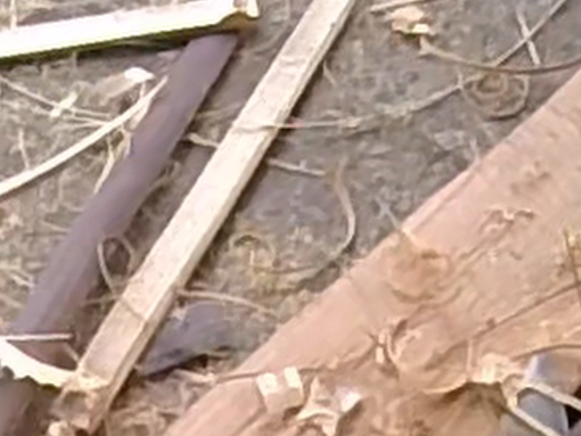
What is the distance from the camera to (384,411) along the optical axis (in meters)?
0.638

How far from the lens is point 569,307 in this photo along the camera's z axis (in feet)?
2.192

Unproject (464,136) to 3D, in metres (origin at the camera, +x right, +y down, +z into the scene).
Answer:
(0.107, -0.051, 0.784)

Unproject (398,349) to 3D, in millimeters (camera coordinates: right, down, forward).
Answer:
(54, 65, 636)

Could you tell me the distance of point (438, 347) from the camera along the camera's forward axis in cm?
64.0

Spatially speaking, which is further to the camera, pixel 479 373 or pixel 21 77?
pixel 21 77

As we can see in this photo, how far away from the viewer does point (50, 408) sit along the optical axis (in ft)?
2.229

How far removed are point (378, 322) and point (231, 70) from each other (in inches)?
8.48

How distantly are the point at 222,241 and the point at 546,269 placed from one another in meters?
0.186

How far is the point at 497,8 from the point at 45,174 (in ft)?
1.019

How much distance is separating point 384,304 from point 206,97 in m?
0.198

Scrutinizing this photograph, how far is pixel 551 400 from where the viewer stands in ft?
2.088

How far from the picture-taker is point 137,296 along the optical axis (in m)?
0.707

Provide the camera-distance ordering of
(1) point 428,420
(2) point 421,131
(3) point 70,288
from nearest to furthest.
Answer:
(1) point 428,420, (3) point 70,288, (2) point 421,131

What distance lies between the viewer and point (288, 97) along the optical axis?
2.577 ft

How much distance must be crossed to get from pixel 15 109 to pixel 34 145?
3.1cm

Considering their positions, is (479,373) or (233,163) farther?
(233,163)

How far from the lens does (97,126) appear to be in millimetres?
776

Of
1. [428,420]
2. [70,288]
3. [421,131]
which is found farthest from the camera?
[421,131]

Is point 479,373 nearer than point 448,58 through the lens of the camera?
Yes

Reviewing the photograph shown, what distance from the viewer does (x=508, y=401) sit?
636 millimetres

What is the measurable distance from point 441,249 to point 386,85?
0.507ft

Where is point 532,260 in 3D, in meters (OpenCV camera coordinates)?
(0.129, 0.022, 0.685)
